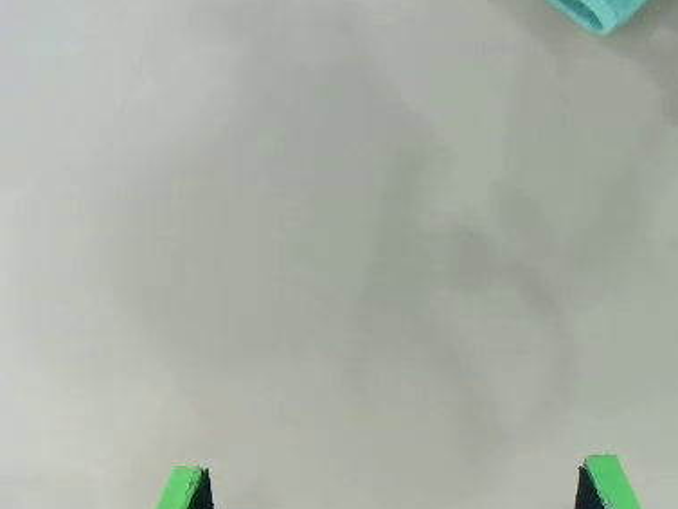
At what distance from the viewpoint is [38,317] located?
341 mm

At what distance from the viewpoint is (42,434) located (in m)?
0.343

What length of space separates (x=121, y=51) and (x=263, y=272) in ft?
0.471

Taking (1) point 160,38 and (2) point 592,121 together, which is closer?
(2) point 592,121

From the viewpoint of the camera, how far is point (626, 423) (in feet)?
0.909

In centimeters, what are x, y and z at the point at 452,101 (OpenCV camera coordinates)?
(5.1, -7.1, 29.1)

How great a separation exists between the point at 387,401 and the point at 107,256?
0.536 ft

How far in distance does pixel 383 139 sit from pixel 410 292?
72 mm

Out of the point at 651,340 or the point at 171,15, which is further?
the point at 171,15

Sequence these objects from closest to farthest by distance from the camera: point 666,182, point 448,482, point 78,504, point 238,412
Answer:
point 666,182 < point 448,482 < point 238,412 < point 78,504

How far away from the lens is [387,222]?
0.981 ft

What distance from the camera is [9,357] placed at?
0.347 meters

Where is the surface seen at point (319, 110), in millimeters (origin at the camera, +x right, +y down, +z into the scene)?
(-10, -68, 304)

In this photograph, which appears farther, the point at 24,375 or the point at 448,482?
the point at 24,375

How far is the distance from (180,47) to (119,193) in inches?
3.19

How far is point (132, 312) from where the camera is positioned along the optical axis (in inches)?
12.90

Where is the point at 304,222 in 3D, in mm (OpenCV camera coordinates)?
(-16, -15, 307)

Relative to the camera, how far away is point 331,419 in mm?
307

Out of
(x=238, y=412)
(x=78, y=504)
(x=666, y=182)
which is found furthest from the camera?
(x=78, y=504)

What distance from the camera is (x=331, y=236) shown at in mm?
304

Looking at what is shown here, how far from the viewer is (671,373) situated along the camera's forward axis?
272 mm

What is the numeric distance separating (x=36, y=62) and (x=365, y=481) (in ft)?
0.958

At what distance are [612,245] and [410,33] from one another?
0.136 metres
